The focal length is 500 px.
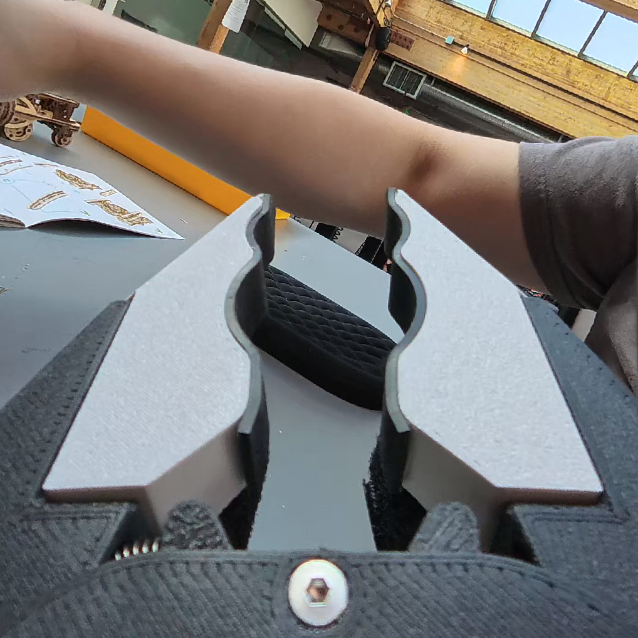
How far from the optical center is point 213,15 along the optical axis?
14.678ft

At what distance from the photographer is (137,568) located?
0.188 ft

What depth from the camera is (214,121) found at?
271 mm

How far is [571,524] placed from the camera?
6.4 centimetres

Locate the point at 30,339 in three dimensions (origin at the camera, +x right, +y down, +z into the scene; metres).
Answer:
(-0.130, 0.006, 0.236)

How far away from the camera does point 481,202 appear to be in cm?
31.4

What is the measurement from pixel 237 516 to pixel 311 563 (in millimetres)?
148

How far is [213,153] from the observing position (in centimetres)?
28.6

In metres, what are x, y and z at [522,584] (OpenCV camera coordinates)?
(0.021, 0.026, 0.055)

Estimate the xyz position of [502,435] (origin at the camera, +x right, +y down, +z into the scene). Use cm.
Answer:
(2.5, 1.5, 7.2)

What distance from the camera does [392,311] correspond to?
4.46 inches

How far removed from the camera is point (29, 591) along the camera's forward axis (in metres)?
0.060

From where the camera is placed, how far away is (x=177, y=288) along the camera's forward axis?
98 mm
